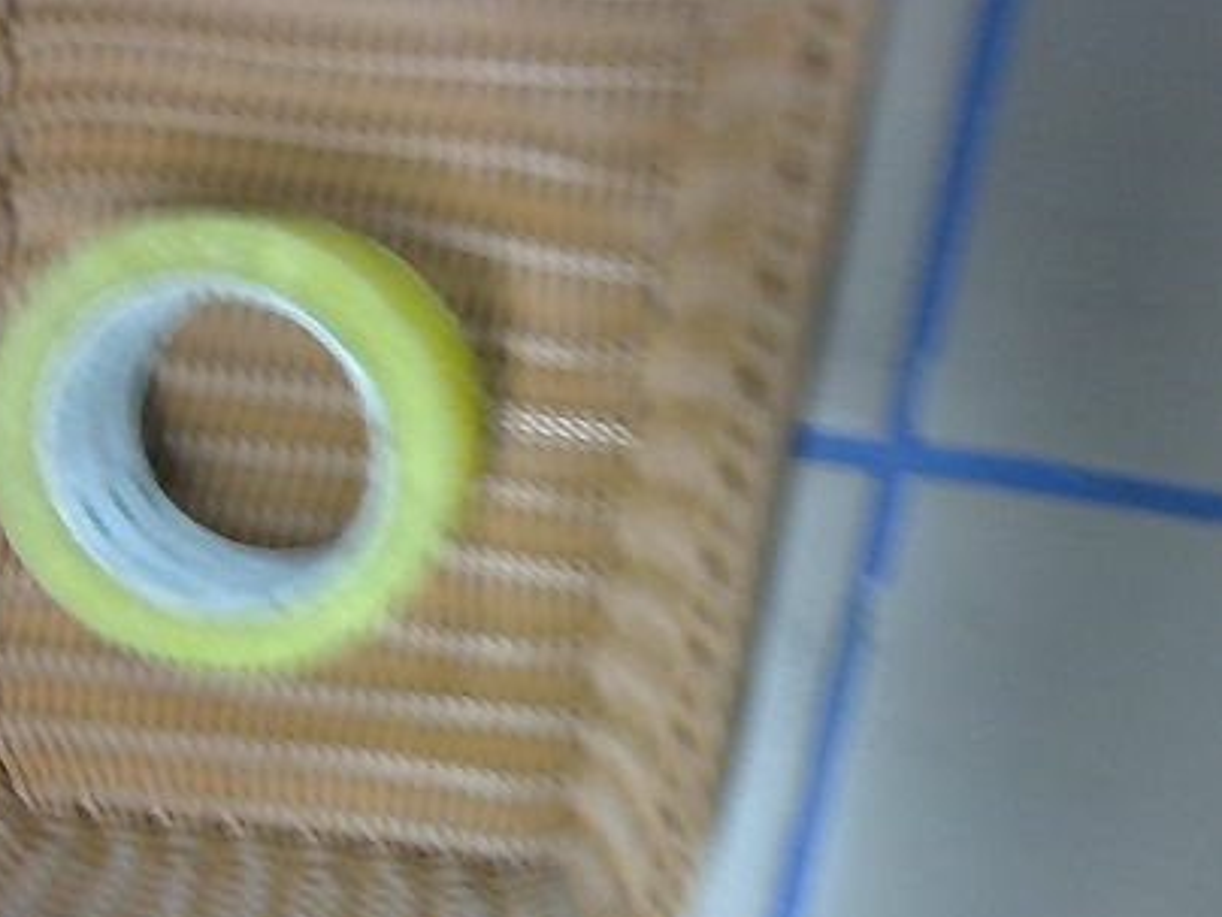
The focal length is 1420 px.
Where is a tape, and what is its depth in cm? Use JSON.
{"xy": [189, 594], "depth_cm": 36.7}
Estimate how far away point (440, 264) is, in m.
0.379
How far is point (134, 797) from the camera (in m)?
0.429
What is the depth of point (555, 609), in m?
0.405
